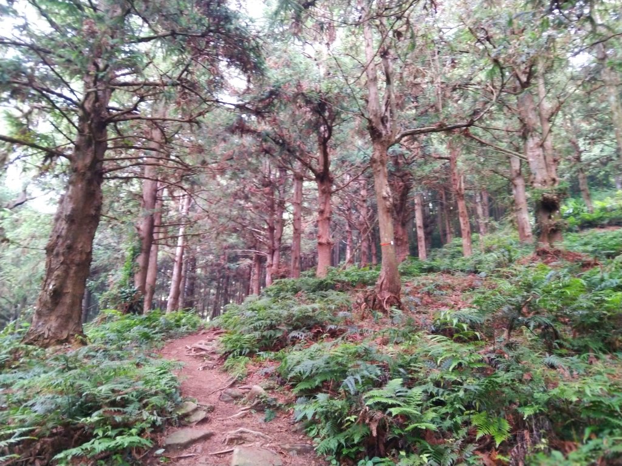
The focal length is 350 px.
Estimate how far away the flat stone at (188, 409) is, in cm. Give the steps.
Endpoints: (178, 414), (195, 402)
True size: about 26.9 cm
Size in the image = sqrt((195 - 178)^2 + (414 - 402)^2) = 21 px
Distance from the camera = focal length * true size / size in the image = 350 * 26.9 / 21 = 448.3 cm
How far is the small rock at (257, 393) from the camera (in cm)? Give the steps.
Endpoints: (246, 397), (265, 390)
True size: about 28.4 cm
Size in the image = sqrt((265 - 246)^2 + (397 - 390)^2) = 20 px
Distance from the camera = focal length * true size / size in the image = 350 * 28.4 / 20 = 497.0 cm
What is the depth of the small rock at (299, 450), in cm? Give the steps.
Endpoints: (282, 449), (313, 448)
True size: about 32.7 cm
Size in the image = sqrt((313 - 282)^2 + (449 - 448)^2) = 31 px
Distance from the camera = focal length * true size / size in the image = 350 * 32.7 / 31 = 369.2 cm
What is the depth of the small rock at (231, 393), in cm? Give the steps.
Endpoints: (223, 390), (243, 396)
True size: about 29.9 cm
Size in the image = sqrt((243 - 223)^2 + (396 - 390)^2) = 21 px
Distance from the camera = focal length * true size / size in the image = 350 * 29.9 / 21 = 498.3 cm
